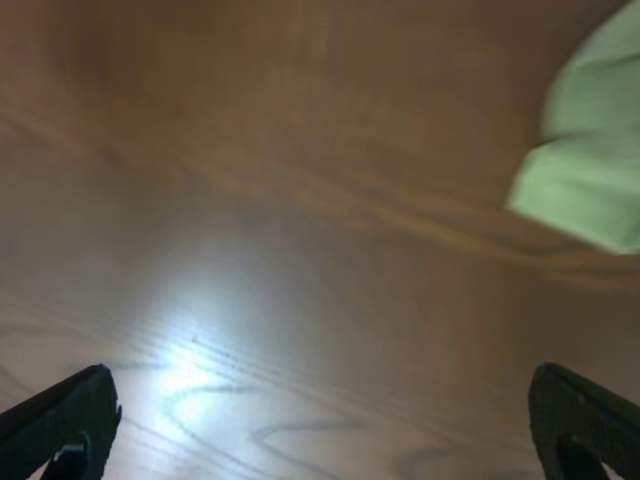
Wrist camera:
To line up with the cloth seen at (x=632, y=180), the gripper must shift right.
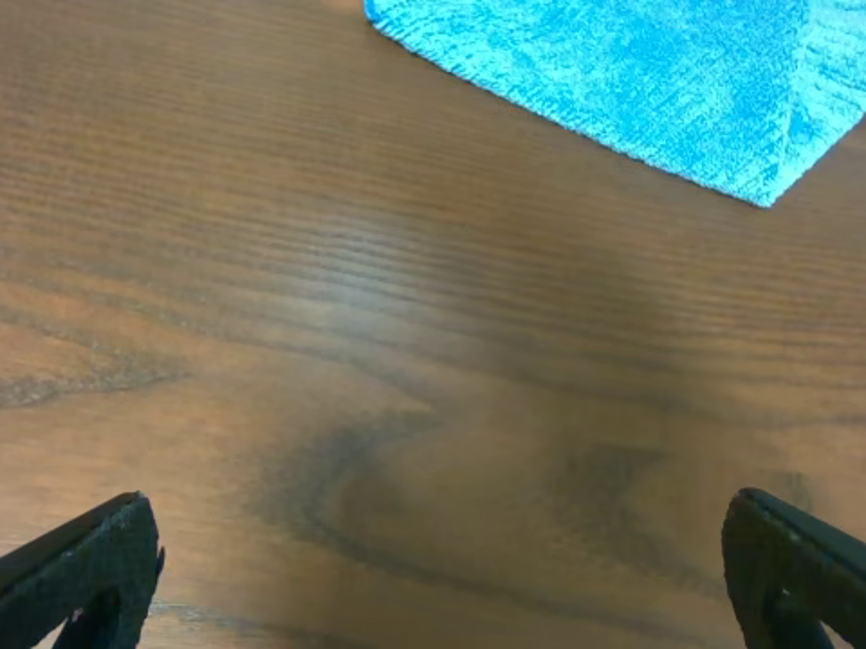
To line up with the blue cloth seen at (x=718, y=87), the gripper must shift right.
